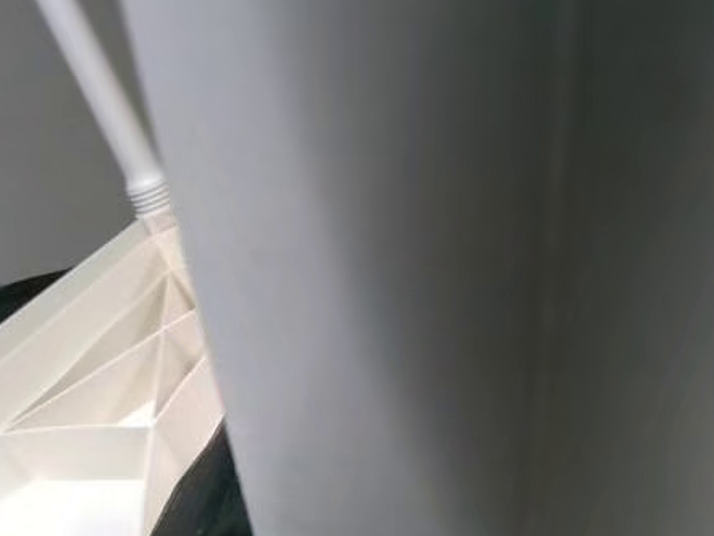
the point at [378, 381] range from camera	5.2 cm
sensor-to-point at [613, 294] distance	4.6 cm
the point at [711, 5] observed depth	3.9 cm
